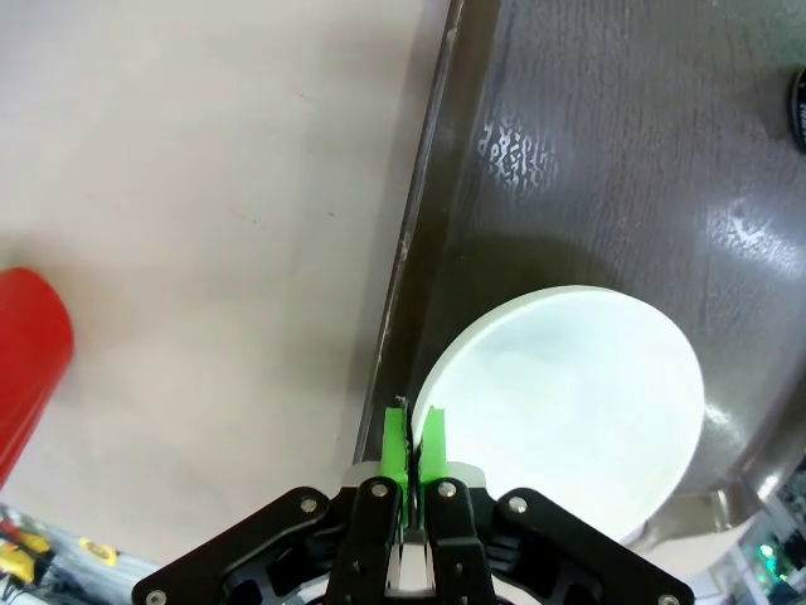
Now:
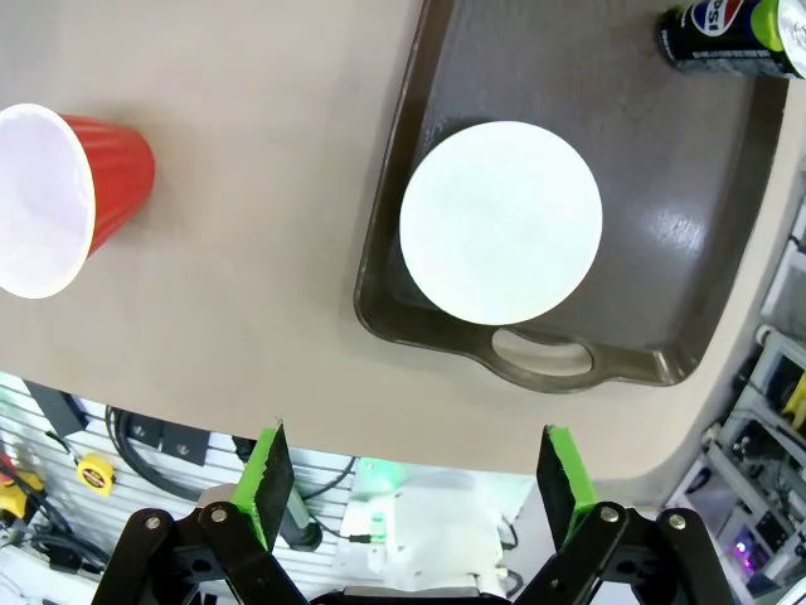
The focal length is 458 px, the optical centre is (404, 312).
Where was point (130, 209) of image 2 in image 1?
[39, 404]
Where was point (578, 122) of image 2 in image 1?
[676, 249]
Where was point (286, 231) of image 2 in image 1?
[250, 408]
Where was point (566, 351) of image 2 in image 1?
hidden
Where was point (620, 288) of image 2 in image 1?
hidden
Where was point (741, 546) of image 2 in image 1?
[767, 553]
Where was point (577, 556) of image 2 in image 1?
on the gripper
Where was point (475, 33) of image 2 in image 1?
[526, 109]
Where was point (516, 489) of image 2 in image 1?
hidden
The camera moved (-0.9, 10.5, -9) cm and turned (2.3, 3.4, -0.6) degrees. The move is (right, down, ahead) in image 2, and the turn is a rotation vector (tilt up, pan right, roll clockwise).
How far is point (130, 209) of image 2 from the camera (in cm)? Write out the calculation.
In image 1: (39, 404)
Lens distortion: too large to triangulate
Estimated depth ≈ 23.2 cm
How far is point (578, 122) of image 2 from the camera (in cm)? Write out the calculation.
In image 1: (676, 249)
Lens distortion: too large to triangulate
Estimated depth ≈ 26.8 cm
